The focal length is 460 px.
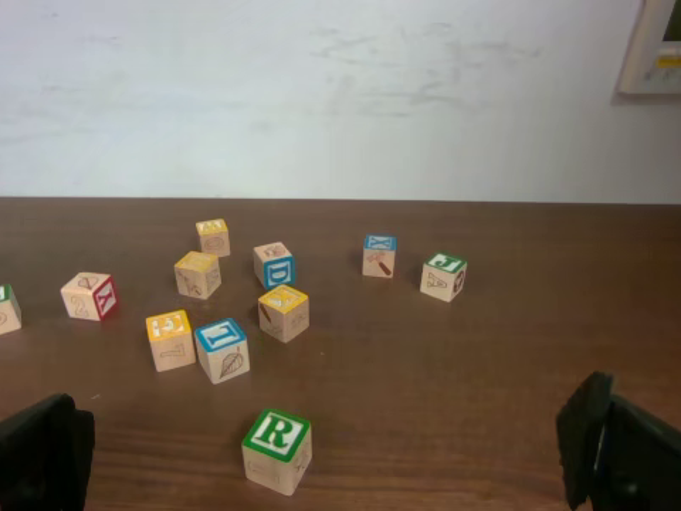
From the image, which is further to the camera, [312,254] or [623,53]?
[623,53]

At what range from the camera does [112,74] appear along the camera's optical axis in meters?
0.543

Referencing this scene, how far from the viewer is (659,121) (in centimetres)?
58.6

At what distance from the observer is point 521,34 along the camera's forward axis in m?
0.534

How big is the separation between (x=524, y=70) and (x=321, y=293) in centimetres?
36.3

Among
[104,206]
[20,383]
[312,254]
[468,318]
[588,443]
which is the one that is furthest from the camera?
[104,206]

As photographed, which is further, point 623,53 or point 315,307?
point 623,53

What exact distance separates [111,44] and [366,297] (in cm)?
42.7

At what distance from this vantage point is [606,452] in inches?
3.30

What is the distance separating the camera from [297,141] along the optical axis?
0.590 meters

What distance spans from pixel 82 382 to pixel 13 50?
449 millimetres

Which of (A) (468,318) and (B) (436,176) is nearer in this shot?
(A) (468,318)

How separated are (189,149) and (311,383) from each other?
39.0cm

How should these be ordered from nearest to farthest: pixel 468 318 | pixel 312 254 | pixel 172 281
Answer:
pixel 468 318 < pixel 172 281 < pixel 312 254

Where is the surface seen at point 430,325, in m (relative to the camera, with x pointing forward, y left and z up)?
(0.398, -0.075, -0.060)

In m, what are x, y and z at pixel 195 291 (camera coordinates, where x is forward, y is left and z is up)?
(0.418, 0.135, -0.034)

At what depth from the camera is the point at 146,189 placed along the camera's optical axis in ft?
2.032

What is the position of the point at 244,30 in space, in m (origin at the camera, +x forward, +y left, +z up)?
(0.523, 0.111, 0.260)

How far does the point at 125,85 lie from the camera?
55.0 cm

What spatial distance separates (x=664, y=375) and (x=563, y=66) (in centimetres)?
36.7

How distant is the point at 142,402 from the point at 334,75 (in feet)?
1.374

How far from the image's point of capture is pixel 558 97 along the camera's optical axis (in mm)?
570

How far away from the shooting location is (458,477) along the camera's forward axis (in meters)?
0.274
